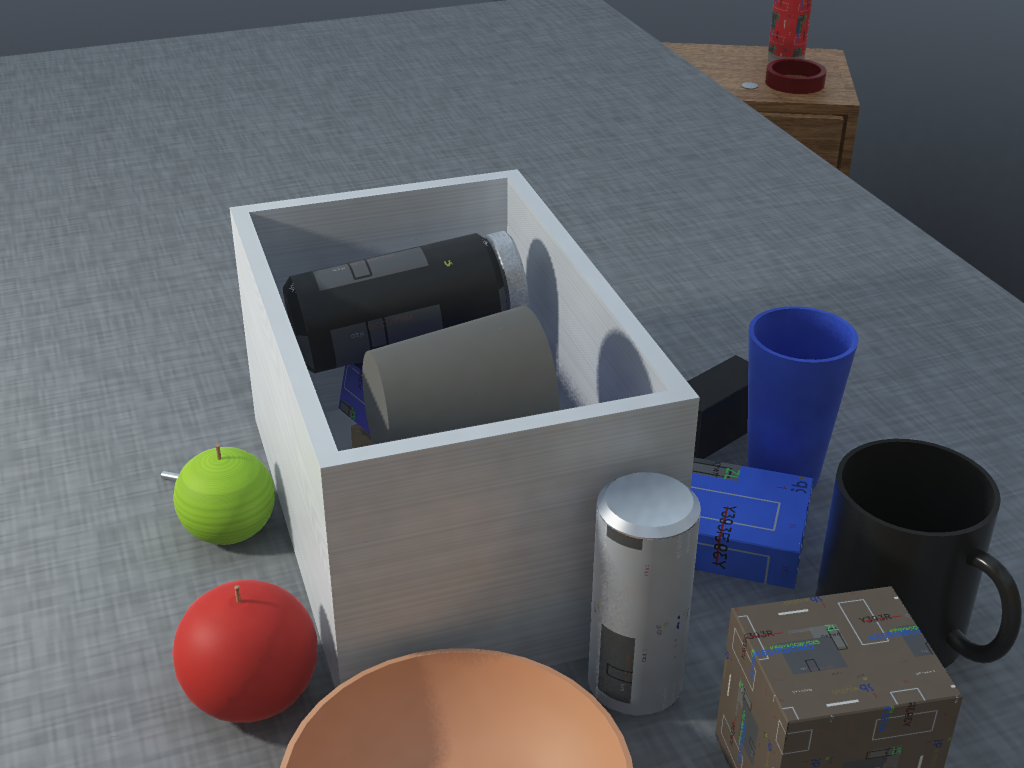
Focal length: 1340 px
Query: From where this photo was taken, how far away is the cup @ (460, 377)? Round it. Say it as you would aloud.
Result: Seventy centimetres
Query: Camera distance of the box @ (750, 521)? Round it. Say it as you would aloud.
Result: Eighty-three centimetres
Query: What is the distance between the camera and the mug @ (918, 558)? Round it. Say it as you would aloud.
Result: Seventy-two centimetres
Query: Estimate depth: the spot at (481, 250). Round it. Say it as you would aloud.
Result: Eighty-five centimetres
